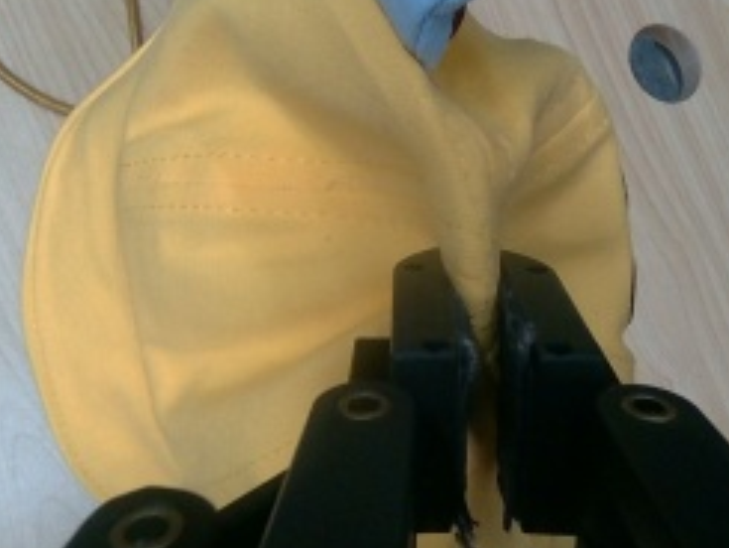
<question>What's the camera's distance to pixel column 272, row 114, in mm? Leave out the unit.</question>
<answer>133</answer>
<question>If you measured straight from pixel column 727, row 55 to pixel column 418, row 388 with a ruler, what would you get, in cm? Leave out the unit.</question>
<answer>40.9</answer>
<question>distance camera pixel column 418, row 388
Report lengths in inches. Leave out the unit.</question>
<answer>3.1</answer>
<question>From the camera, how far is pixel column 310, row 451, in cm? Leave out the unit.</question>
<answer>6.5</answer>
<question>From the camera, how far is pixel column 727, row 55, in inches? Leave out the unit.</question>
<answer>15.3</answer>
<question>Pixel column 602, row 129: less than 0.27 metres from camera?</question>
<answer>yes</answer>
